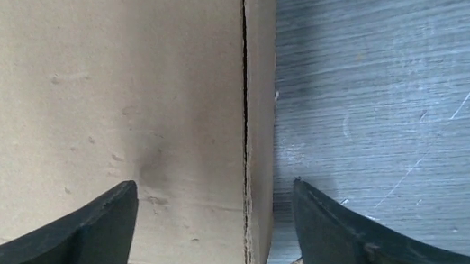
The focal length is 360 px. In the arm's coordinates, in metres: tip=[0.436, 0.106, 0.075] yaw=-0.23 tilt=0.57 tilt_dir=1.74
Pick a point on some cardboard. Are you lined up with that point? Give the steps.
Cardboard: at (106, 56)
Spot straight below the gripper: (211, 186)
Error right in the image ≈ -0.040 m
Error up in the image ≈ 0.053 m
Image right, in the arm's axes = (cos(yaw), sin(yaw)) = (cos(-0.23), sin(-0.23)) = (0.974, -0.228)
Image up, in the arm's axes = (-sin(yaw), cos(yaw)) = (0.228, 0.974)
Move = error right × image right + error up × image up = -0.040 × (0.974, -0.228) + 0.053 × (0.228, 0.974) = (-0.027, 0.061) m
Target = tip + move = (0.436, 0.106) + (-0.027, 0.061) = (0.409, 0.167) m
Length of the move = √((-0.027)² + 0.061²) = 0.067 m
Lined up (within 0.02 m)? 0.067 ≥ 0.02, so no
